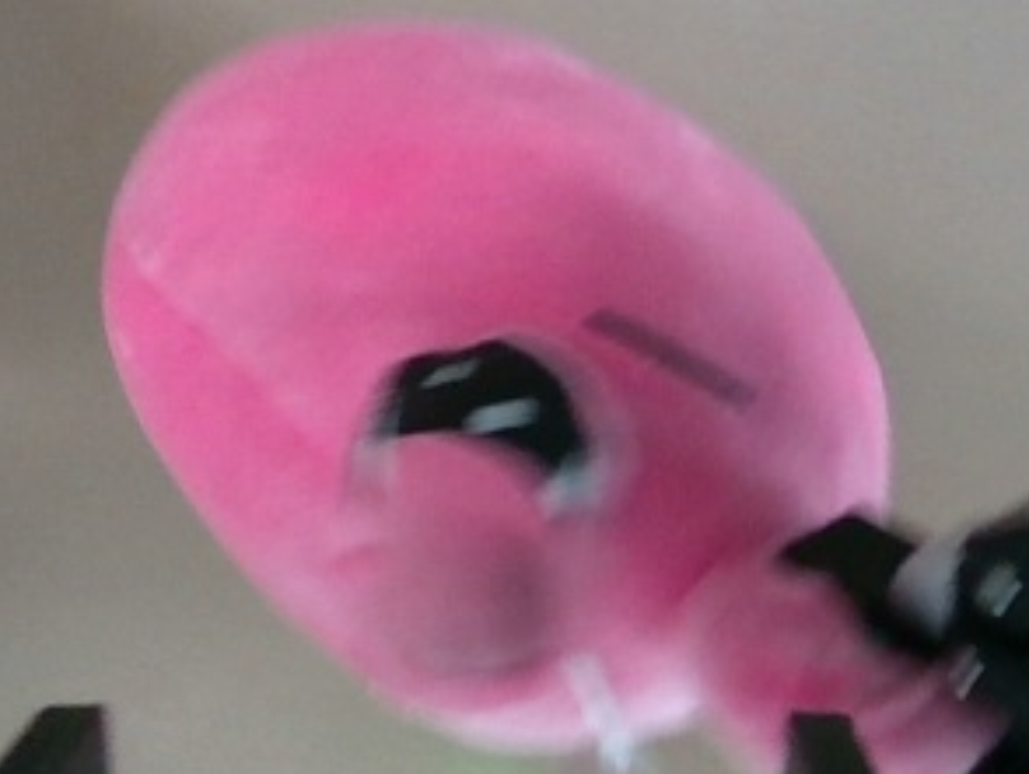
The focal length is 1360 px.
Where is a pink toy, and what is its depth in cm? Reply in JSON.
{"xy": [498, 369], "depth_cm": 27.0}
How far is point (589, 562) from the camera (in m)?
0.262
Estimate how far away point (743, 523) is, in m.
0.264
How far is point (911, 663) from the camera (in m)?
0.229
